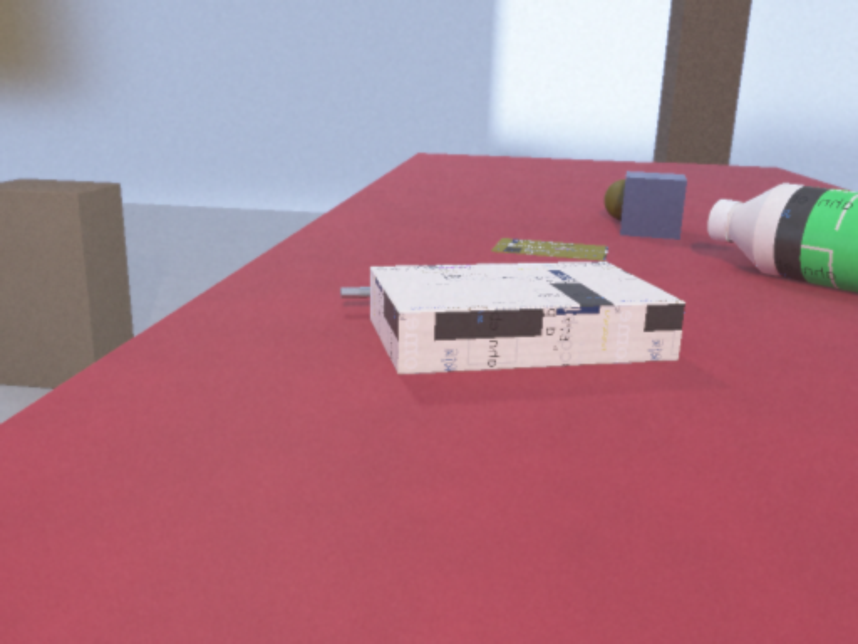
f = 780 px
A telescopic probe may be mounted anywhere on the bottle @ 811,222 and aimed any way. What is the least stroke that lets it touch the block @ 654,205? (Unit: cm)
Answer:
~7.7 cm.
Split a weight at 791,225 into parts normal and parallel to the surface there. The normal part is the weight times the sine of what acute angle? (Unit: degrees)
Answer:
~17 deg.
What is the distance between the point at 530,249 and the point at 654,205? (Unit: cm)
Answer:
~13.4 cm.
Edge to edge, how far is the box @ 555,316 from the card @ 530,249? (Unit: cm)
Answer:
~13.9 cm.
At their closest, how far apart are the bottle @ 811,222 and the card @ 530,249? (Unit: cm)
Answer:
~7.4 cm.
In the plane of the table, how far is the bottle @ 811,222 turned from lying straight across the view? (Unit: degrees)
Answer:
~50 deg.
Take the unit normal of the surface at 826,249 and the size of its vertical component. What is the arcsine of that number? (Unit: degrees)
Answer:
~4 deg.
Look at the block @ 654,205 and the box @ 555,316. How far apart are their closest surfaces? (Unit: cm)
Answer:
~25.1 cm.
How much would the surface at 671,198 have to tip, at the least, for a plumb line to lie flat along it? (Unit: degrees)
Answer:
~0 deg.
